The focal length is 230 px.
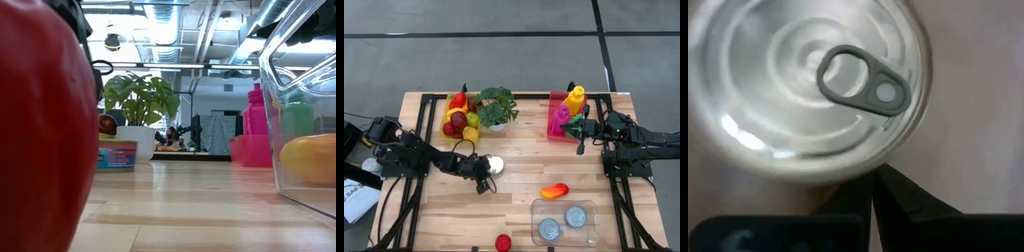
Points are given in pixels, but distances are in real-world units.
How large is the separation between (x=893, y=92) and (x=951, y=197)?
62 mm

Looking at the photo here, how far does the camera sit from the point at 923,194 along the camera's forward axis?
6.9cm

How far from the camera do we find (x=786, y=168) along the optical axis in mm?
106

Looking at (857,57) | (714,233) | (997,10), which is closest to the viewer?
(714,233)

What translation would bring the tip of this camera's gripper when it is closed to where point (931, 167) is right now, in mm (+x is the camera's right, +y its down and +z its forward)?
(31, 2, 9)

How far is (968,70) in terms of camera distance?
136 mm

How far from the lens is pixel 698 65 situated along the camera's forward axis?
10.7 centimetres

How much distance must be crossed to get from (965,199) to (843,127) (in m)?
0.074

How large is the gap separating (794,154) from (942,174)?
76mm

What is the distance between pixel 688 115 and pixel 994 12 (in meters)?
0.189

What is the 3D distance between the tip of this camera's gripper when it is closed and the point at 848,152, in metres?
0.014

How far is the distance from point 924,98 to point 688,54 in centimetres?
12.1

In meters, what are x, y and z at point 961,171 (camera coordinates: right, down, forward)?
(0.056, 0.024, 0.121)

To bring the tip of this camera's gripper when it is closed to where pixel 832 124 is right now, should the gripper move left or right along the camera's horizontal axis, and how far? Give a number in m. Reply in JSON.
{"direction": "left", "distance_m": 0.020}

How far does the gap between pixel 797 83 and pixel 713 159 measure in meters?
0.052

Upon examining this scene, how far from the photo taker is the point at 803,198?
0.107 meters

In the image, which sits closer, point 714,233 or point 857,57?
point 714,233

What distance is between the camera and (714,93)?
106mm

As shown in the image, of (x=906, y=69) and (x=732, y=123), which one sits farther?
(x=906, y=69)

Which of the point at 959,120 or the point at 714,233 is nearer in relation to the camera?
the point at 714,233

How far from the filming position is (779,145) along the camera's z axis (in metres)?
0.107

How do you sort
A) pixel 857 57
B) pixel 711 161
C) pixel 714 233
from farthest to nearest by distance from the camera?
pixel 857 57, pixel 711 161, pixel 714 233

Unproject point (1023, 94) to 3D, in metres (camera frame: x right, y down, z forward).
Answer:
(0.103, -0.019, 0.140)

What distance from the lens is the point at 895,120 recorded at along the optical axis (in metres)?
0.119

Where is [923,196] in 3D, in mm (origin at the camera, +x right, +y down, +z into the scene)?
(20, 21, 68)

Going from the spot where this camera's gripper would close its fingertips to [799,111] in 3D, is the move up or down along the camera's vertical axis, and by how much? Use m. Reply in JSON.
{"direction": "up", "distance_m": 0.027}

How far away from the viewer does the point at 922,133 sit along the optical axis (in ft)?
0.399
